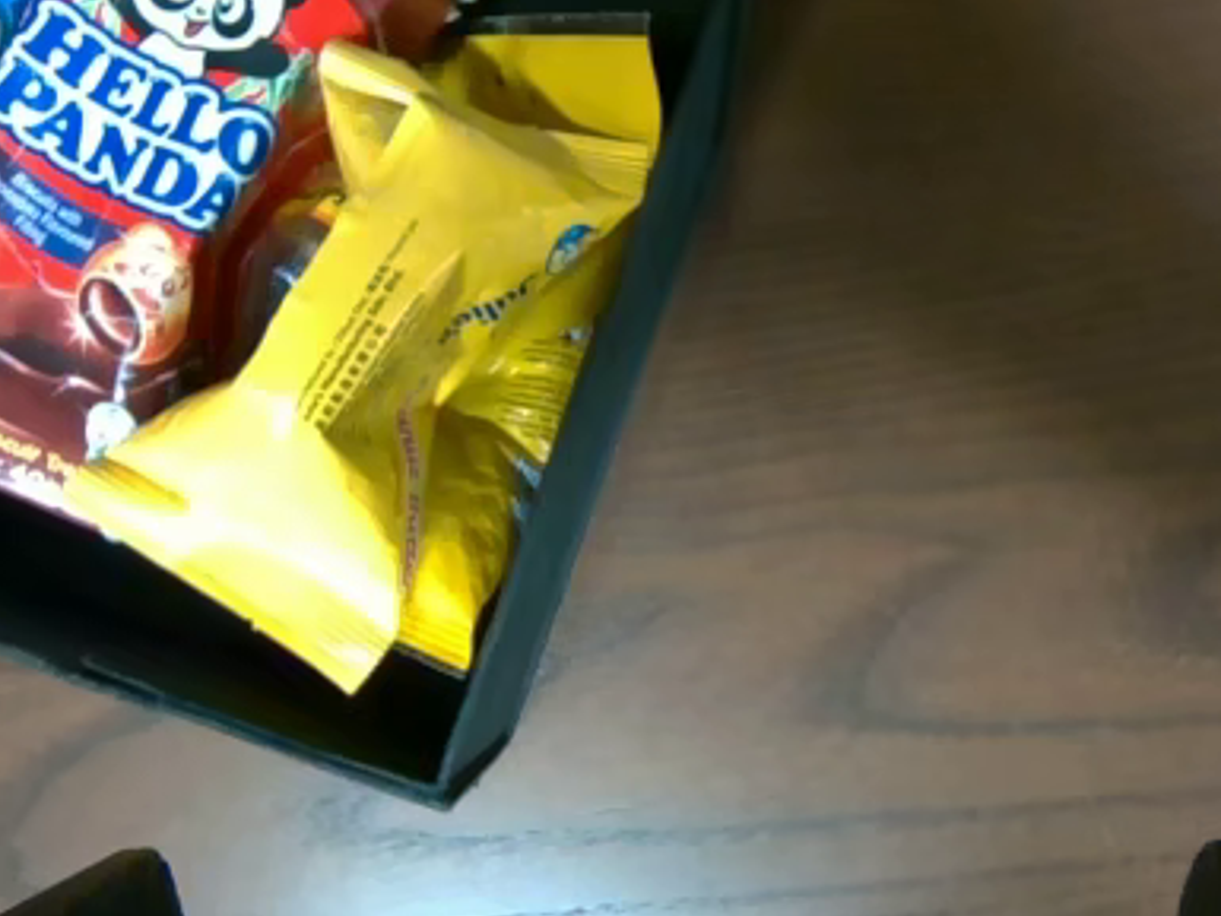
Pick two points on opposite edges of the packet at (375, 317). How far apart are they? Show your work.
True size ≈ 11.2 cm
Edge pixels: (213, 594), (493, 118)
Size in pixels = √((493 - 213)² + (594 - 118)²) = 552 px
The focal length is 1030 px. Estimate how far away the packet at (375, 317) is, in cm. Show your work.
Depth = focal length × true size / size in pixels = 1030 × 11.2 / 552 = 20.9 cm
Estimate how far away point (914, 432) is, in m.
0.286
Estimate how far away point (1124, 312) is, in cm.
28.7
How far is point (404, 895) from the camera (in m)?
0.281
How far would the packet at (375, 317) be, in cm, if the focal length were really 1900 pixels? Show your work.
Depth = focal length × true size / size in pixels = 1900 × 11.2 / 552 = 38.6 cm
